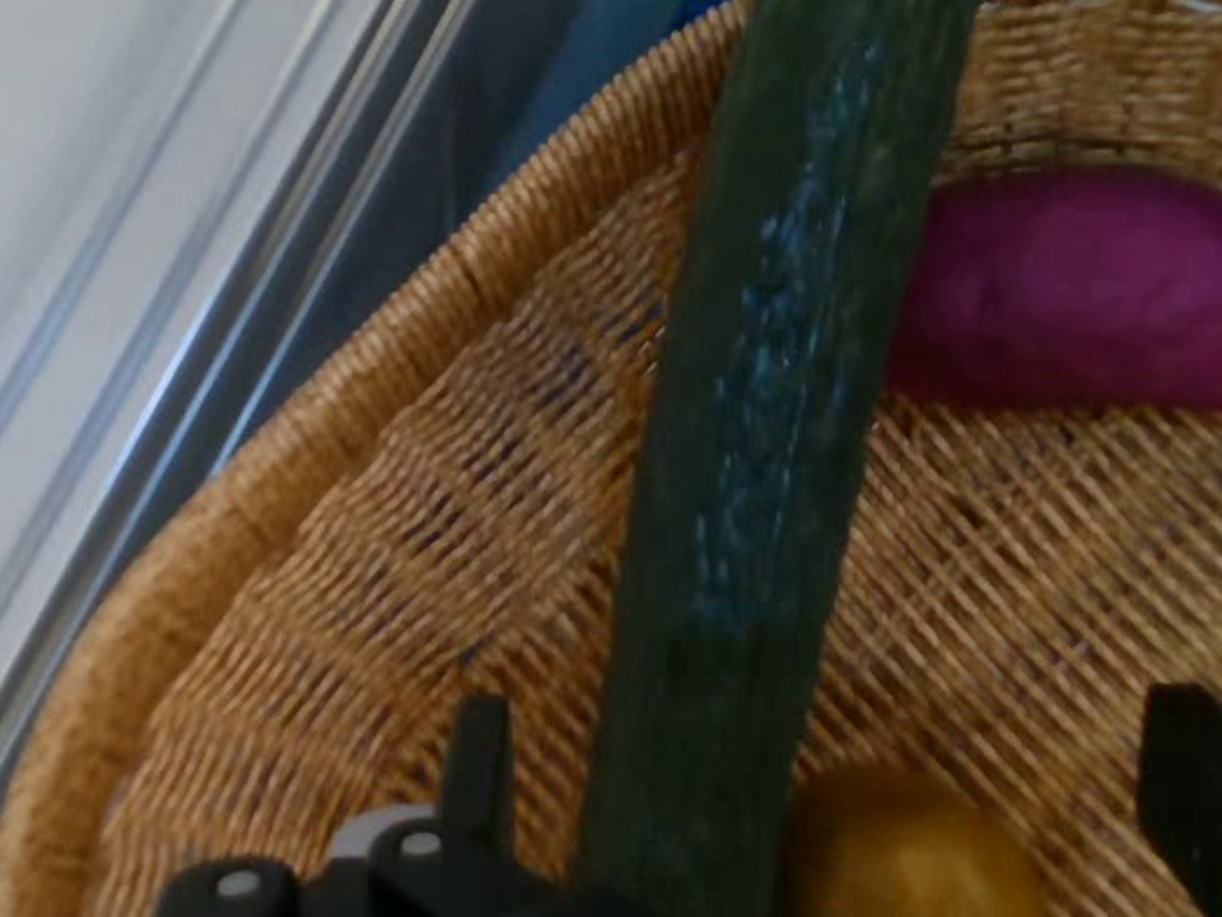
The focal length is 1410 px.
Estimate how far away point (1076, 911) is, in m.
0.29
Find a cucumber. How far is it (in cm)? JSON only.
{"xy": [791, 395], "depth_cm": 23.9}
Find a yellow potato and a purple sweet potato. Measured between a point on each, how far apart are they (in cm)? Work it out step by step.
Yellow potato: at (906, 878), depth ≈ 24.4 cm
Purple sweet potato: at (1115, 290), depth ≈ 26.6 cm
Offset across the image ≈ 11.3 cm
Depth offset = 26.6 − 24.4 = 2.2 cm
Straight-line distance = √(offset across the image² + depth offset²) = √(11.3² + 2.2²) = 11.5 cm
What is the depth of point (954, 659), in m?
0.30
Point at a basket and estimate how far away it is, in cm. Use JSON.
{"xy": [392, 584], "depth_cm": 31.6}
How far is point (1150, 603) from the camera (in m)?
0.30
